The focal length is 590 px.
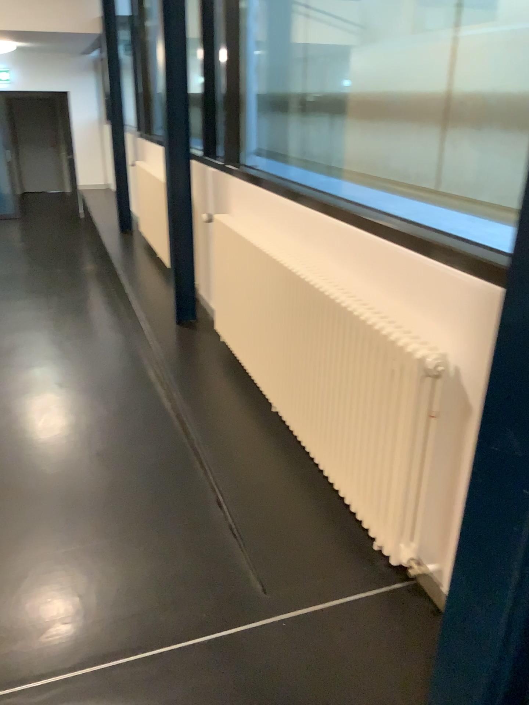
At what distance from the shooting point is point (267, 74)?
3.50 metres

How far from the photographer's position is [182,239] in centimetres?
399

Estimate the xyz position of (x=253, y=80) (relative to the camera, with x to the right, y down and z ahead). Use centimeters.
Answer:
(-6, -169, 372)

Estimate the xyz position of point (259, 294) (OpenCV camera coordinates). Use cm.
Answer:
(-2, -25, 288)

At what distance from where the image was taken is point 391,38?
7.18ft

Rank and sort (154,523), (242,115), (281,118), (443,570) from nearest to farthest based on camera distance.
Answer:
(443,570) → (154,523) → (281,118) → (242,115)

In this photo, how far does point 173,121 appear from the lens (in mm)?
3777

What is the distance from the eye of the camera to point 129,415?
3.20 m

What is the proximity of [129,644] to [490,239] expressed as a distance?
1588 millimetres

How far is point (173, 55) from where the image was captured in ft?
11.9

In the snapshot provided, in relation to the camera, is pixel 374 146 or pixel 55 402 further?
pixel 55 402

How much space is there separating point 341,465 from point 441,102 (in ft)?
4.27

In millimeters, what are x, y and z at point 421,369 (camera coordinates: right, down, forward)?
(446, 68, 1649)

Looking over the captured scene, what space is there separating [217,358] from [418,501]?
195 centimetres

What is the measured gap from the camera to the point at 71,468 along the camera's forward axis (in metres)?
2.68

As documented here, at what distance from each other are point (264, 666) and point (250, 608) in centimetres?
20

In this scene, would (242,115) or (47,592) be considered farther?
(242,115)

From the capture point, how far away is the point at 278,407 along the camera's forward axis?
2789 mm

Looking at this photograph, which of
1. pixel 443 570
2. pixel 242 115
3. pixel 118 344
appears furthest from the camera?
pixel 118 344

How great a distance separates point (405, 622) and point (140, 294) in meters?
3.62

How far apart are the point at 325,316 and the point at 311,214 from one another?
509 millimetres

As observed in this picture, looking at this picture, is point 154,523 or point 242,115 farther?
point 242,115

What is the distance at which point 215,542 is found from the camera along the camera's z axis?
2.14 metres
